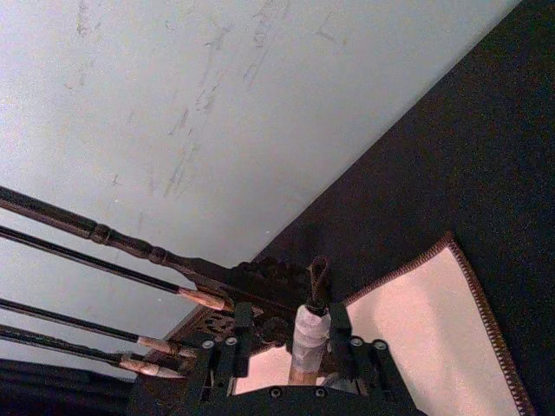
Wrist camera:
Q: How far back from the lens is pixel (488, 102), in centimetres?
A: ~24.9 cm.
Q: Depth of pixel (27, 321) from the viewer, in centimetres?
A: ~73.2 cm.
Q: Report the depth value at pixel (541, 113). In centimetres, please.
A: ~21.0 cm.
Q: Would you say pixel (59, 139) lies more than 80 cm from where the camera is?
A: No.
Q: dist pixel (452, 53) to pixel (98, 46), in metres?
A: ~0.310 m.
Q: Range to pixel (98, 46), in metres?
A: ~0.297 m.
